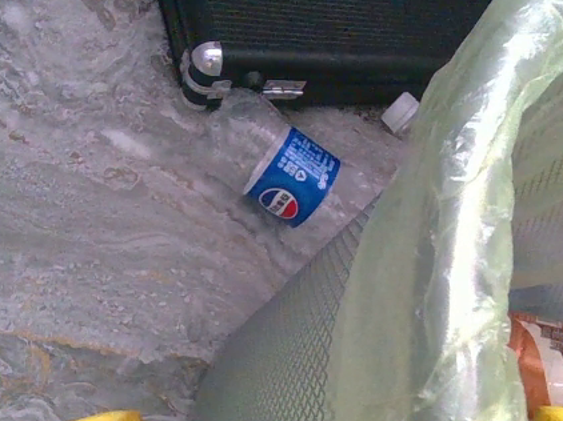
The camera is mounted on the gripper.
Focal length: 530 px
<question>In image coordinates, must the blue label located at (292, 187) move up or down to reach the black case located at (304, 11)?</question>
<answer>up</answer>
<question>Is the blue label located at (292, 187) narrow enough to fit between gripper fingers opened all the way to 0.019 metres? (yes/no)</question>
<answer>no</answer>
